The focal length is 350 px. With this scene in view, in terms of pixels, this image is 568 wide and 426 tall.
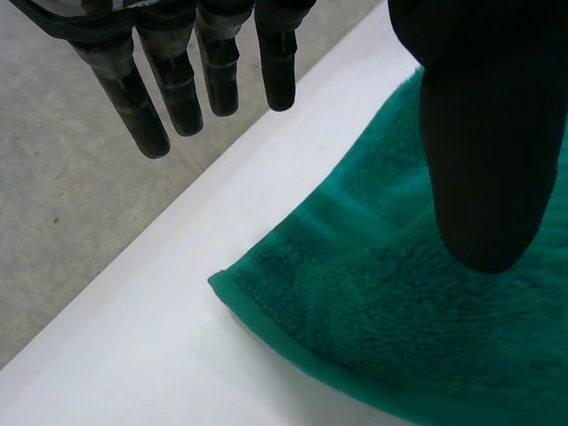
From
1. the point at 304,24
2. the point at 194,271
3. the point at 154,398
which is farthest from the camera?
the point at 304,24

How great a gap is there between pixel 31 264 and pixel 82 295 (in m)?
0.085

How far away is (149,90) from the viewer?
556 mm

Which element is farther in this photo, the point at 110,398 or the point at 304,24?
the point at 304,24

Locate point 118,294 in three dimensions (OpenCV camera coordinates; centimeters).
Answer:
(-19.0, 8.9, 39.5)

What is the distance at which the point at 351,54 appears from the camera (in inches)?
22.16

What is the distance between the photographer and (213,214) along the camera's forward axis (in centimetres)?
39.0

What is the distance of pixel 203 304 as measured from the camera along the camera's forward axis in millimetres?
253

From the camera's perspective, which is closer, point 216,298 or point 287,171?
point 216,298

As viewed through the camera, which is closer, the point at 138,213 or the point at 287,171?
the point at 287,171

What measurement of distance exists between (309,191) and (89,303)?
34.7 cm

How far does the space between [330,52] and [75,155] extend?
51.5cm

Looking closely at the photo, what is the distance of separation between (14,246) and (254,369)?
476 mm

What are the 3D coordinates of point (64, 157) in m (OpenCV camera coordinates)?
(-0.323, -0.086, 0.506)

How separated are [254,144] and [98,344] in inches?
13.01

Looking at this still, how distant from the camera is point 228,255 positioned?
0.937 feet

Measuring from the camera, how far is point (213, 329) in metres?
0.223

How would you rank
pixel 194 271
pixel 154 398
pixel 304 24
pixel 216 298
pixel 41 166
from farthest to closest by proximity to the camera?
pixel 304 24, pixel 41 166, pixel 194 271, pixel 216 298, pixel 154 398

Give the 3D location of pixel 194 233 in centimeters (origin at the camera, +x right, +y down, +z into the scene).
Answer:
(-9.8, 1.9, 38.1)

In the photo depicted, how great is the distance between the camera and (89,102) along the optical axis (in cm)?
51.5

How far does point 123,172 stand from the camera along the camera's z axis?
0.549 meters

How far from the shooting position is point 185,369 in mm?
210

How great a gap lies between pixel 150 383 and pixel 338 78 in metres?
0.440
